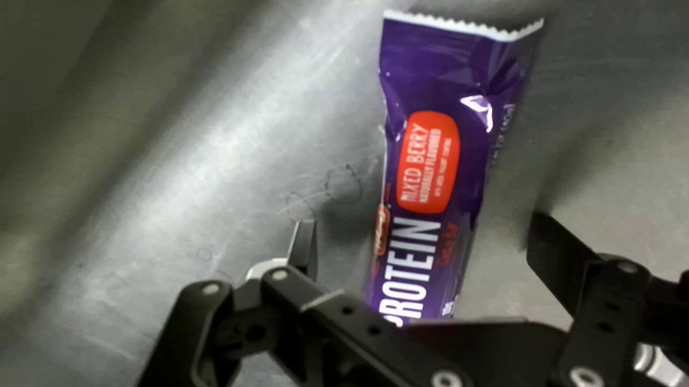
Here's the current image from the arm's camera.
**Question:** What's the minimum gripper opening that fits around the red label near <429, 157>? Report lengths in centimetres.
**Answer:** My estimate is 1.9 cm.

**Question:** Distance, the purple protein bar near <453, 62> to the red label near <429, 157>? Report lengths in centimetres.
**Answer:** I'd say 3.1 cm.

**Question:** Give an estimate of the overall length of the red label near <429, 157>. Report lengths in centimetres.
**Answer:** My estimate is 3.6 cm.

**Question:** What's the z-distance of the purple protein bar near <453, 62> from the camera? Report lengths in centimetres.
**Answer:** Depth: 11.9 cm.

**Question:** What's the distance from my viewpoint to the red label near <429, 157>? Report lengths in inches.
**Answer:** Maybe 5.2 in.

